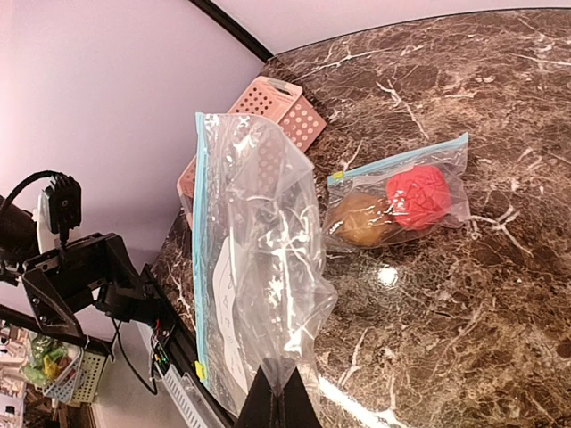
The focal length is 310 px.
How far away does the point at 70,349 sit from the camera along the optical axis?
2.280ft

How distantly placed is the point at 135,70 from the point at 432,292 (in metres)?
0.804

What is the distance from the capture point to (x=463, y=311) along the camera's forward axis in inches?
9.58

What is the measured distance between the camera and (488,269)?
0.242m

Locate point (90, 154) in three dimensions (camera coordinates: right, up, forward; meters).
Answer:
(-0.468, 0.150, 0.660)

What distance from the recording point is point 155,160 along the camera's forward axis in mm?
769

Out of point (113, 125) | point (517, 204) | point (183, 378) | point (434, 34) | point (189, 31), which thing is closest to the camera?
point (517, 204)

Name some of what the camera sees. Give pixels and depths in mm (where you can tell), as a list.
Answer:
- brown bun (361, 220): 302 mm
- bag (258, 267)

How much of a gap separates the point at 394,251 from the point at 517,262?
0.452ft

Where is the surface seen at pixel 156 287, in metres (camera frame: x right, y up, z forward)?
(-0.295, -0.178, 0.695)

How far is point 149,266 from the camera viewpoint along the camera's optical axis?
2.606 ft

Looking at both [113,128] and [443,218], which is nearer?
[443,218]

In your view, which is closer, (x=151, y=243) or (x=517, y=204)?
(x=517, y=204)

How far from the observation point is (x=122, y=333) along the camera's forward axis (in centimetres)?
74.1

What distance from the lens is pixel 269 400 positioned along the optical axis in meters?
0.067

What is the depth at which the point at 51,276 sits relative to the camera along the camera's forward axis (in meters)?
0.245

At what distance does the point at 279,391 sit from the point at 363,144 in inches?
15.93

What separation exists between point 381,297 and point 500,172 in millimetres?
191
